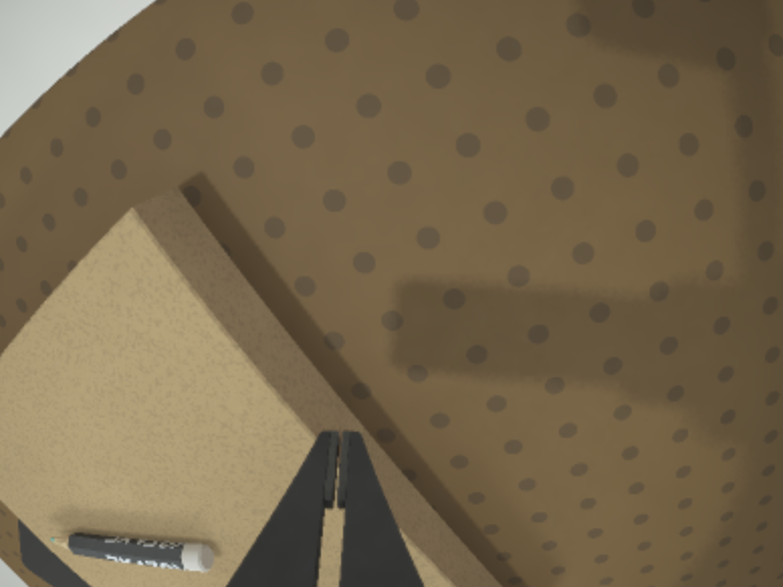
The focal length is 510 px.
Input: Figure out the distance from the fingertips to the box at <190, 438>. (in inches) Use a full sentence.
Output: The distance separating the box at <190, 438> from the fingertips is 2.4 in.
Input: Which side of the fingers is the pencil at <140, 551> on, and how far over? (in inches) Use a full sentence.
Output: The left-right offset of the pencil at <140, 551> with respect to the end effector is 3.4 in to the left.
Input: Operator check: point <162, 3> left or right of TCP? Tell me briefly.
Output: Point <162, 3> lies to the gripper's left.
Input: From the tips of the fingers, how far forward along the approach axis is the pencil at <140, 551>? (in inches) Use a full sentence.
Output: The axial distance from the jaws to the pencil at <140, 551> is 0.3 in.
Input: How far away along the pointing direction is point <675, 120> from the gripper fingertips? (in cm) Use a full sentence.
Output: Along the tool axis, point <675, 120> sits beyond the tool tip by 4.6 cm.
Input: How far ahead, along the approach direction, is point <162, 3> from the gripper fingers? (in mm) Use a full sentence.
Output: Depth-wise, along the approach, point <162, 3> lies in front of the fingers by 68 mm.
